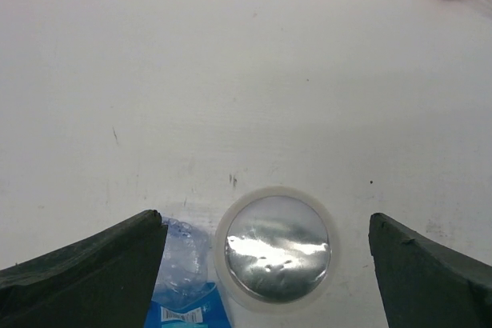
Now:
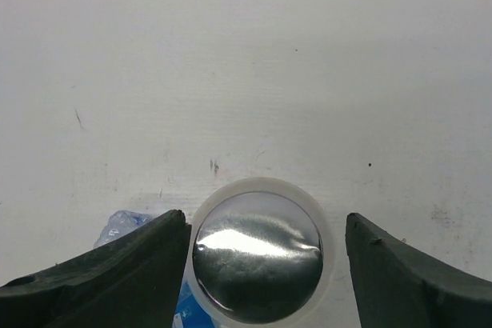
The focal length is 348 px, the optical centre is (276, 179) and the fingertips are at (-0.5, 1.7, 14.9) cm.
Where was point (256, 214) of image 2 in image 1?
[277, 215]
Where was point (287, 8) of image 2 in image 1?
[301, 44]
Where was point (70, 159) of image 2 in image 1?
[106, 170]
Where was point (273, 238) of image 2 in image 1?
[290, 235]
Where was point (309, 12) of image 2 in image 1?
[320, 48]
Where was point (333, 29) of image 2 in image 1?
[341, 63]
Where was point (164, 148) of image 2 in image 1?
[189, 162]
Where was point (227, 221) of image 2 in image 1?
[253, 220]
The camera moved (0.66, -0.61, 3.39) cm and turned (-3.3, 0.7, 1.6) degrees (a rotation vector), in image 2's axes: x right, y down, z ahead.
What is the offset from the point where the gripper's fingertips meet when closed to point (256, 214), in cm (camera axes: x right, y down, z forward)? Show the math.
Same point in image 1: (277, 215)
Lens distortion: small
Corrected for the turn = (277, 215) rotated by (3.3, -0.7, -1.6) degrees = (273, 195)
Disparity in y = 195 - 214 = -19 px
Pixels from centre = 195 - 179 = 16 px
Depth = (focal length × move down - pixels from centre × move ahead) / disparity = (348 × (-0.61) - 16 × 3.39) / (-19) = (-212.28 - 54.24) / (-19) = -266.52 / (-19) = 14.0 cm
Right of the camera = (x - centre x) × depth / focal length = (256 - 276) × 14.0 / 348 = -0.8 cm
Down from the camera = (y - centre y) × depth / focal length = (214 - 179) × 14.0 / 348 = 1.4 cm
From the fingertips = (right, down, depth) - fingertips = (-0.8, 1.4, 14.0) - (-0.5, 1.7, 14.9) = (-0.3, -0.3, -0.9) cm
Between the fingers? yes
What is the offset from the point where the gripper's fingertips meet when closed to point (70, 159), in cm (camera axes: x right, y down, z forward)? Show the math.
Same point in image 1: (106, 170)
Lens distortion: small
Corrected for the turn = (106, 170) rotated by (3.3, -0.7, -1.6) degrees = (100, 155)
Disparity in x = 100 - 70 = 30 px
Pixels from centre = 100 - 276 = -176 px
Depth = (focal length × move right - pixels from centre × move ahead) / disparity = (348 × 0.66 - (-176) × 3.39) / 30 = (229.68 - (-596.64)) / 30 = 826.32 / 30 = 27.5 cm
Right of the camera ≈ -16.4 cm
Down from the camera ≈ -1.6 cm
From the fingertips = (right, down, depth) - fingertips = (-16.4, -1.6, 27.5) - (-0.5, 1.7, 14.9) = (-15.9, -3.3, 12.6) cm
Between the fingers? no
